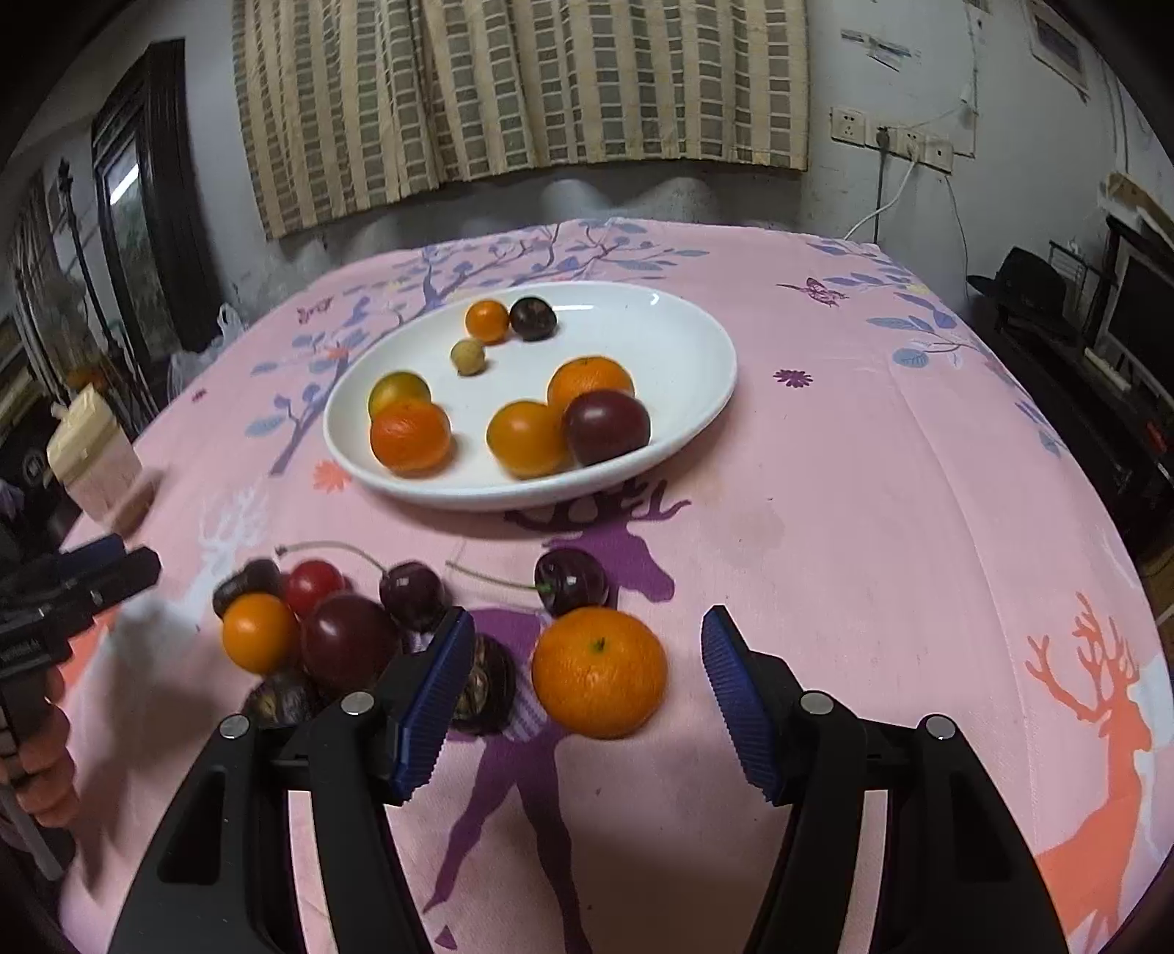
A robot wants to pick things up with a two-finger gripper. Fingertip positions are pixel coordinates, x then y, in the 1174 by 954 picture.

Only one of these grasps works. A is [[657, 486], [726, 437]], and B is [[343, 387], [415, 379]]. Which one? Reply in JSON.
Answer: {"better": "B", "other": "too_narrow"}

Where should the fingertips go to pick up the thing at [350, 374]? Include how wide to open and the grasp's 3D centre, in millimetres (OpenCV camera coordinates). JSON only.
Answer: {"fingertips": [[634, 415], [747, 465]], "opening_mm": 67, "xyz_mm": [50, -31, 225]}

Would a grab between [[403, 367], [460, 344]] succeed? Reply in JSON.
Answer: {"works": false, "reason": "misses"}

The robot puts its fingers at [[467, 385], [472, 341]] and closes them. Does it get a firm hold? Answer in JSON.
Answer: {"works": false, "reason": "blocked"}

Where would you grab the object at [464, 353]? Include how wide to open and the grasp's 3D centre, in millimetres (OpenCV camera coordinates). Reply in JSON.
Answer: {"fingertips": [[427, 371], [514, 353]], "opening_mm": 66, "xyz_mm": [-86, -99, 307]}

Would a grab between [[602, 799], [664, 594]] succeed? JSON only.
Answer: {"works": true}

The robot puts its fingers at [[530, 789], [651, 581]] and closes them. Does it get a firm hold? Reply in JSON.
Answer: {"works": true}

